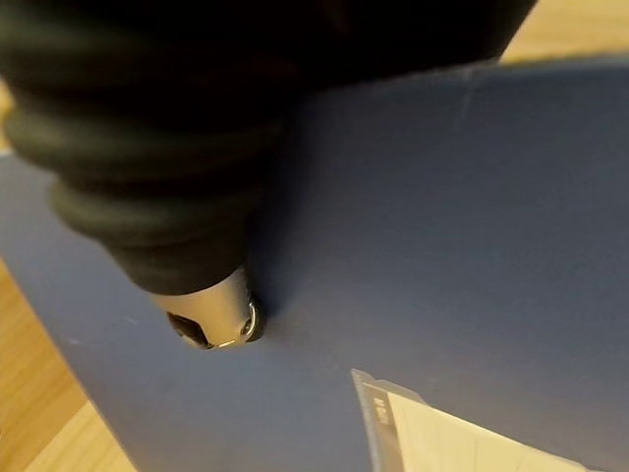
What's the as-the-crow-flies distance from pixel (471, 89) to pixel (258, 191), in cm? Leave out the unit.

5.6

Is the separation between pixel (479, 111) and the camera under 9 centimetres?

Yes

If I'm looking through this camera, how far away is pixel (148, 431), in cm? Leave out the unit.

21.9

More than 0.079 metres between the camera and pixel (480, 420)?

Yes

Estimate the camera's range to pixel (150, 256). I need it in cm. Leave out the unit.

8.4

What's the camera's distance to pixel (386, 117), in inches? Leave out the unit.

3.2

